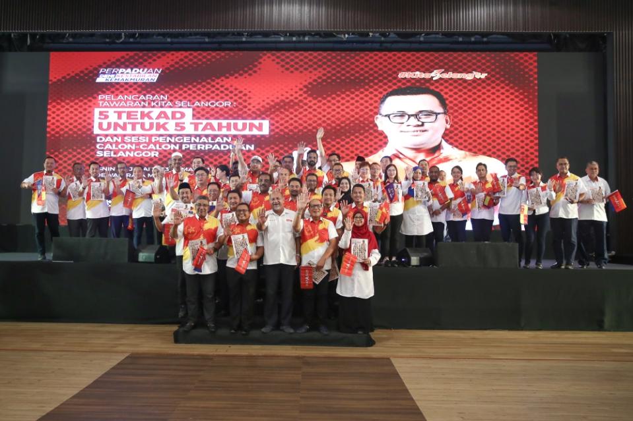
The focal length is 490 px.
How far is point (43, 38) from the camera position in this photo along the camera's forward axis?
388 inches

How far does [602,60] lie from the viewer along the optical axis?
31.6ft

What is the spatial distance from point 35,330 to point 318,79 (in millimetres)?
6463

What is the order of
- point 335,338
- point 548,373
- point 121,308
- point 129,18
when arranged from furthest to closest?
1. point 129,18
2. point 121,308
3. point 335,338
4. point 548,373

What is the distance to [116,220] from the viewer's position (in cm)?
767

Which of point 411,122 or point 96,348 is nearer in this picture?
point 96,348

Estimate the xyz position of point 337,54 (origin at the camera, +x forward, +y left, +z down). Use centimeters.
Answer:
(961, -42, -308)

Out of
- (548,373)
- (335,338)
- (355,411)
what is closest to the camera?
(355,411)

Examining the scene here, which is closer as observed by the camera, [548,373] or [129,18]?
[548,373]

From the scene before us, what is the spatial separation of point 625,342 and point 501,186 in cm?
255

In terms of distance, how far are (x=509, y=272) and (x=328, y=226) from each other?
2.49 meters

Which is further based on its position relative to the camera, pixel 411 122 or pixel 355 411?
pixel 411 122

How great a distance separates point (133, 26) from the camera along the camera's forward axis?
30.1 feet

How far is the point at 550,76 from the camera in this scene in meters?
9.55

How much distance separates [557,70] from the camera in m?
9.58

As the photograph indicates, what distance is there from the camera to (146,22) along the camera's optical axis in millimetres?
9203

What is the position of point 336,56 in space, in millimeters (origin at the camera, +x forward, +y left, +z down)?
(9609, -403, -3043)

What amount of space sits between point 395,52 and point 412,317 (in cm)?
565

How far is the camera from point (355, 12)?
9.20 meters

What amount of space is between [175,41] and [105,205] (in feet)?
12.8

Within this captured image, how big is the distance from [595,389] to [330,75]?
7.26 metres

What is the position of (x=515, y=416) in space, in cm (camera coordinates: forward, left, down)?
(335, -137, 141)

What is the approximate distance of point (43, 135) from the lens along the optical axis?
380 inches
